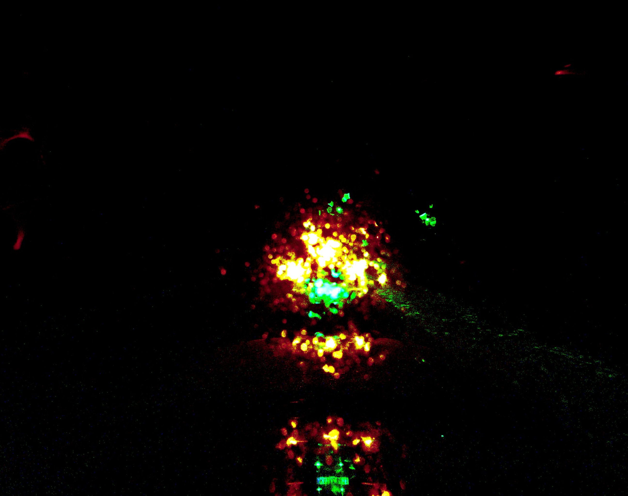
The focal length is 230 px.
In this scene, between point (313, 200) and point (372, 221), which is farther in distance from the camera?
point (313, 200)

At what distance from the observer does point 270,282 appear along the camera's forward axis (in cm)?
1055

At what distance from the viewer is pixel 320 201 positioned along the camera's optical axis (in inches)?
2073

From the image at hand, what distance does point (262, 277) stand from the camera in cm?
1336

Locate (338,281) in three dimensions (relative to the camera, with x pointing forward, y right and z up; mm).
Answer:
(4986, 434, -731)

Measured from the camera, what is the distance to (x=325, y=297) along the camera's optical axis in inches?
194

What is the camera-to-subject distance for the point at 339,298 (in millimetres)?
4910

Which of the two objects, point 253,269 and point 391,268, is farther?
point 253,269

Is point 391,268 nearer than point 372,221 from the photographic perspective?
Yes

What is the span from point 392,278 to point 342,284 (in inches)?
227

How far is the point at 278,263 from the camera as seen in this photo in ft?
167

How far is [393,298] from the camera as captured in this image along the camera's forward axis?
21.0 ft

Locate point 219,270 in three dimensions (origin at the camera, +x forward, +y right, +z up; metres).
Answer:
(17.08, -7.19, -1.74)

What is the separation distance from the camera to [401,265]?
10.4 metres

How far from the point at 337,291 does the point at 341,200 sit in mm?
47674

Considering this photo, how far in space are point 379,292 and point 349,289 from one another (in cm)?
258

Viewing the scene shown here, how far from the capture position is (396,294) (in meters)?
6.88

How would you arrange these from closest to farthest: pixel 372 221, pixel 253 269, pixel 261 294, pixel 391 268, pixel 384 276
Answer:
pixel 261 294
pixel 384 276
pixel 391 268
pixel 253 269
pixel 372 221

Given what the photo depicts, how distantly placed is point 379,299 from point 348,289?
217 cm

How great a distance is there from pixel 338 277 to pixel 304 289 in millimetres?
764

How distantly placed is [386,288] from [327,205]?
42883 mm

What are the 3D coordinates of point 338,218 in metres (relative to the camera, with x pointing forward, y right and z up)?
(49.36, 4.23, 5.82)

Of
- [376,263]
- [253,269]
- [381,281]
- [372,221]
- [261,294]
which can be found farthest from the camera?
[372,221]
